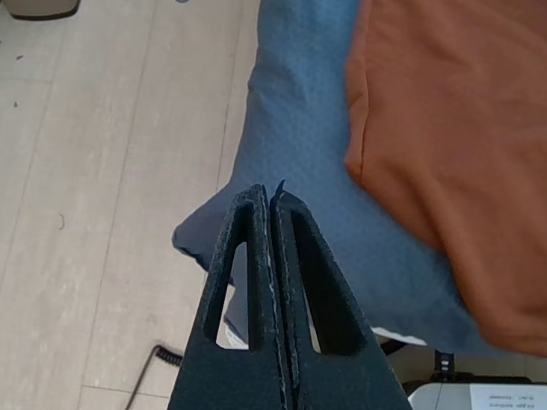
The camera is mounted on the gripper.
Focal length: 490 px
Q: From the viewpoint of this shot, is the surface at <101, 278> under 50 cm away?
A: No
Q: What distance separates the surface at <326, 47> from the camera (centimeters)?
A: About 41.5 cm
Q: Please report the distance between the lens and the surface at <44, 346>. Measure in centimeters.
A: About 76.7 cm
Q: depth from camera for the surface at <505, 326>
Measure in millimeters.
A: About 392 mm
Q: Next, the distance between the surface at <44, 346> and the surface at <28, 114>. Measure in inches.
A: About 16.4 in
